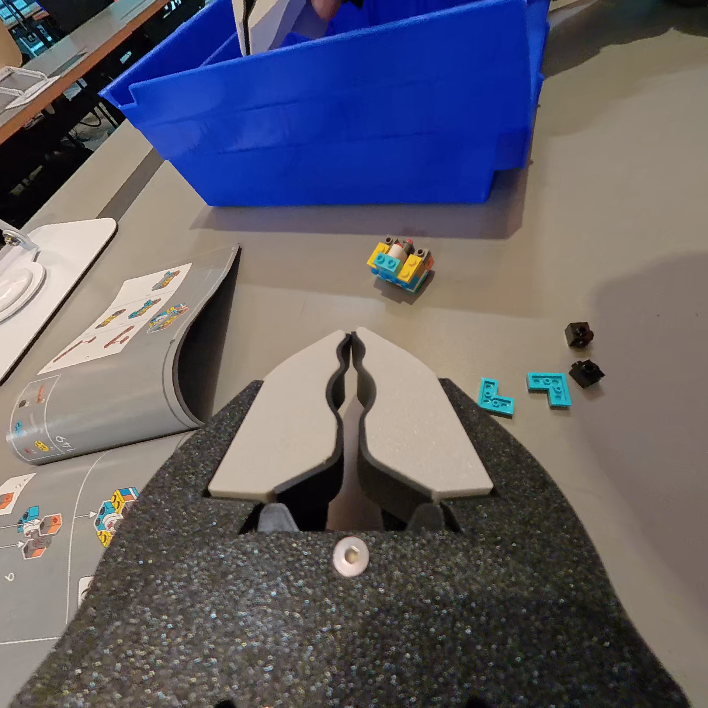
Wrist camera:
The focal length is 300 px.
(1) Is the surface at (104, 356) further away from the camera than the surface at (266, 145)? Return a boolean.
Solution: False
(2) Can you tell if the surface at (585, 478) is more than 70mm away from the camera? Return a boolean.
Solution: True
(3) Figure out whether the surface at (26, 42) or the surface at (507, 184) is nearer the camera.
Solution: The surface at (507, 184) is nearer.
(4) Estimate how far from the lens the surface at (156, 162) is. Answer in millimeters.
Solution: Around 397mm.
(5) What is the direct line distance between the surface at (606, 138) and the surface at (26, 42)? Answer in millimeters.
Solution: approx 5840mm
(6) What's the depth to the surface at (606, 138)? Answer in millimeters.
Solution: Estimated at 215mm.
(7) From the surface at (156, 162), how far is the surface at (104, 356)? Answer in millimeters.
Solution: 349mm or so.
